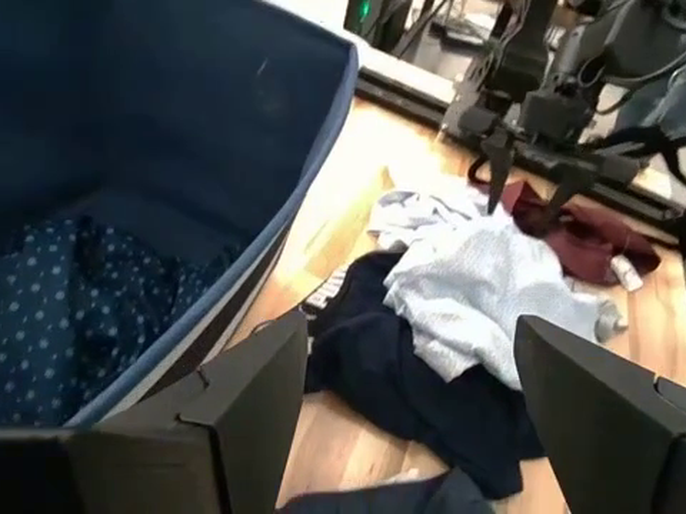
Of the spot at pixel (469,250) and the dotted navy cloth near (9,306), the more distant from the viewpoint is the spot at pixel (469,250).
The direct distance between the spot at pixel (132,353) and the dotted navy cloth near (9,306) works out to 4in.
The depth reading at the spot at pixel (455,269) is 17in.
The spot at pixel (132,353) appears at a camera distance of 14in.
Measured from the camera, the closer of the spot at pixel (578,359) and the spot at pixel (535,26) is the spot at pixel (578,359).
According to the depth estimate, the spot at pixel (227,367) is 3in from the camera.
